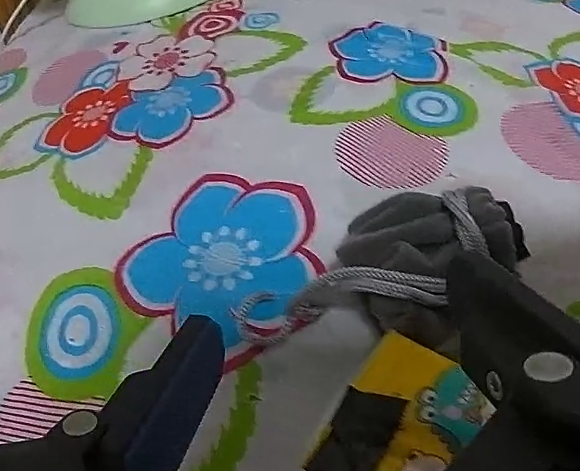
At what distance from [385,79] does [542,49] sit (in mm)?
119

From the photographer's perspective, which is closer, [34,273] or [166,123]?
[34,273]

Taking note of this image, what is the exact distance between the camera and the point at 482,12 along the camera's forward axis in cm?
32.7

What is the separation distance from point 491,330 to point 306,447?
8.9cm

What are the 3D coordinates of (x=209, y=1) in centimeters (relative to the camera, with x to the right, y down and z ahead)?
(-7.3, -18.9, 37.8)

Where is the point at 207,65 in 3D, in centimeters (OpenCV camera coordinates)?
(-5.5, -10.5, 30.2)

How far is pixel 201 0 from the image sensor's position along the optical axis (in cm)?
37.4

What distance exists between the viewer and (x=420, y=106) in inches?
9.94

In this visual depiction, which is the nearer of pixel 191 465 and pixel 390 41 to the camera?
pixel 191 465

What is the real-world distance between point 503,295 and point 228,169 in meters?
0.17

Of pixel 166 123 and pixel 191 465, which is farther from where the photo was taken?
pixel 166 123

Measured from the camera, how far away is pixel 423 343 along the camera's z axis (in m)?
0.15

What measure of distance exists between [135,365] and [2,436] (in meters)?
0.06

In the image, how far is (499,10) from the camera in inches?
12.90

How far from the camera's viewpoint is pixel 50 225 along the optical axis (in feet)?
0.73

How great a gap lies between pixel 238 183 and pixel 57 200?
9.5cm

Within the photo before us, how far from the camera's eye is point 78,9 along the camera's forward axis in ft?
1.23

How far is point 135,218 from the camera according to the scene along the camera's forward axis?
0.720 ft

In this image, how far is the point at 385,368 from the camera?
13.7cm

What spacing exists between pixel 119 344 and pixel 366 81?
192 millimetres

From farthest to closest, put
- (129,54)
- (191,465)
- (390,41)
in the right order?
1. (129,54)
2. (390,41)
3. (191,465)

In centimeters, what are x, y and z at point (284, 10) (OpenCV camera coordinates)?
(-0.9, -16.6, 34.7)

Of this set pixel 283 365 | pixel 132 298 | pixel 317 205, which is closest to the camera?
pixel 283 365
